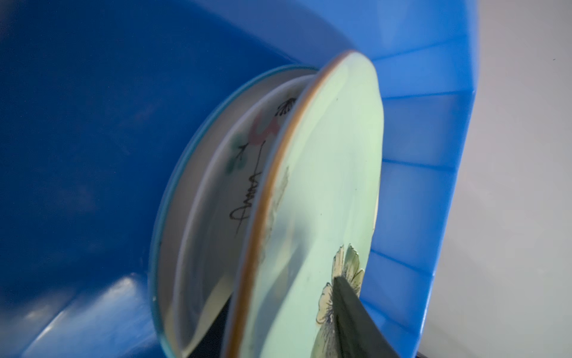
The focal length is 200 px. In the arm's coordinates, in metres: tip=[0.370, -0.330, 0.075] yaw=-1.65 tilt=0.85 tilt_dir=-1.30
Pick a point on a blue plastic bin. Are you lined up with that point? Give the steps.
Blue plastic bin: at (116, 73)
Going straight down, the gripper lands at: (287, 292)
Offset right in the image ≈ -0.044 m
Offset up in the image ≈ 0.089 m
Image right, in the arm's axes = (cos(yaw), sin(yaw)) = (cos(-1.65), sin(-1.65)) = (-0.079, -0.997)
Image up, in the arm's axes = (-sin(yaw), cos(yaw)) = (0.997, -0.079)
Move = offset right × image right + offset up × image up = -0.044 × (-0.079, -0.997) + 0.089 × (0.997, -0.079) = (0.092, 0.037) m
New position = tip + move = (0.370, -0.330) + (0.092, 0.037) = (0.462, -0.293) m
Distance to move = √(0.092² + 0.037²) = 0.099 m
Lined up (within 0.02 m)? 0.099 ≥ 0.02, so no
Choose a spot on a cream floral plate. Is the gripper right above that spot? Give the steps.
Cream floral plate: at (277, 280)
Going straight down, the gripper lands at: (287, 292)
Offset right in the image ≈ -0.011 m
Offset up in the image ≈ 0.014 m
Image right, in the arm's axes = (cos(yaw), sin(yaw)) = (cos(-1.65), sin(-1.65)) = (-0.079, -0.997)
Image up, in the arm's axes = (-sin(yaw), cos(yaw)) = (0.997, -0.079)
Move = offset right × image right + offset up × image up = -0.011 × (-0.079, -0.997) + 0.014 × (0.997, -0.079) = (0.015, 0.010) m
New position = tip + move = (0.370, -0.330) + (0.015, 0.010) = (0.385, -0.320) m
Distance to move = √(0.015² + 0.010²) = 0.018 m
Lined up (within 0.02 m)? 0.018 < 0.02, so yes
